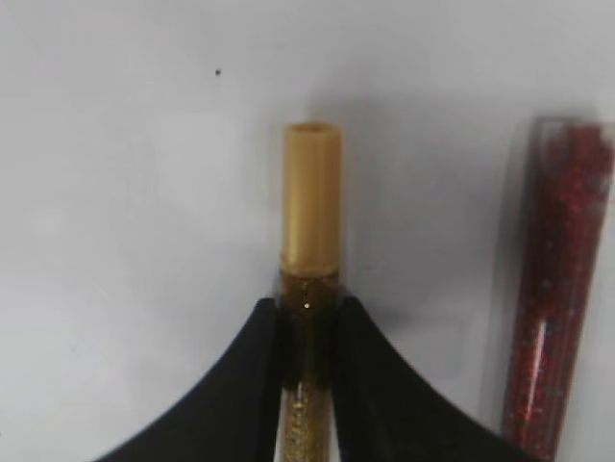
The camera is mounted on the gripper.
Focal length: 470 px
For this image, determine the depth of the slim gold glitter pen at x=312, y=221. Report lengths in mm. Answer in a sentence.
The slim gold glitter pen at x=312, y=221 has a depth from the camera of 100 millimetres.
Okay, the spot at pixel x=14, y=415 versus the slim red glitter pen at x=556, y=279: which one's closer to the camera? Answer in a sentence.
Checking the spot at pixel x=14, y=415 against the slim red glitter pen at x=556, y=279, the one with less depth is the slim red glitter pen at x=556, y=279.
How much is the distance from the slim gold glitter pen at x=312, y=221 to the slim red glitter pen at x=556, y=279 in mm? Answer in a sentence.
distance from the slim gold glitter pen at x=312, y=221 to the slim red glitter pen at x=556, y=279 is roughly 53 millimetres
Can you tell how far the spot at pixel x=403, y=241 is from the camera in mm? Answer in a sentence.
The distance between the lens and the spot at pixel x=403, y=241 is 114 millimetres.
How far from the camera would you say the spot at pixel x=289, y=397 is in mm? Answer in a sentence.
The camera is separated from the spot at pixel x=289, y=397 by 113 millimetres.
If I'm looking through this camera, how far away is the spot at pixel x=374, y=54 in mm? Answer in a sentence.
Measured from the camera, the spot at pixel x=374, y=54 is 99 millimetres away.
